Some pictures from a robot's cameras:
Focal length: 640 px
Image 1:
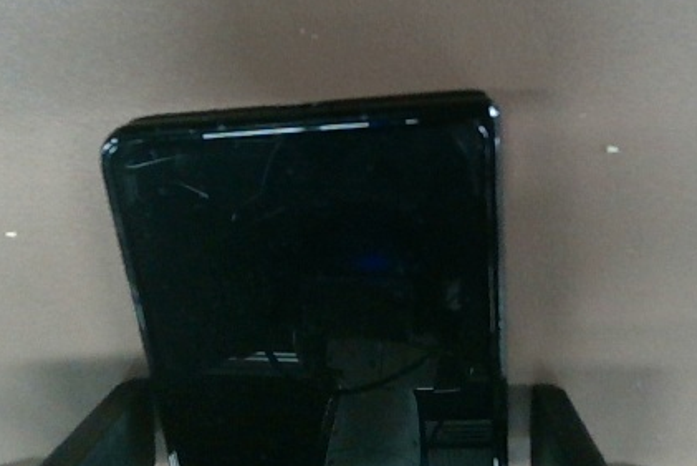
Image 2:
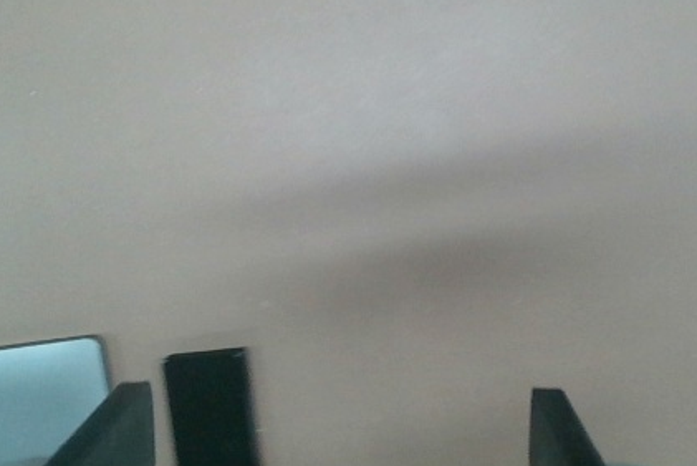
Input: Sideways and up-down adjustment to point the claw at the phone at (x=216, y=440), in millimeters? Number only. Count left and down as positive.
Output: (136, 216)
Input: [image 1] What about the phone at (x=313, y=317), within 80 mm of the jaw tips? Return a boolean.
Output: true
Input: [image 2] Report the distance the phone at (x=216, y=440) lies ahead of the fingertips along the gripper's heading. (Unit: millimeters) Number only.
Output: 361
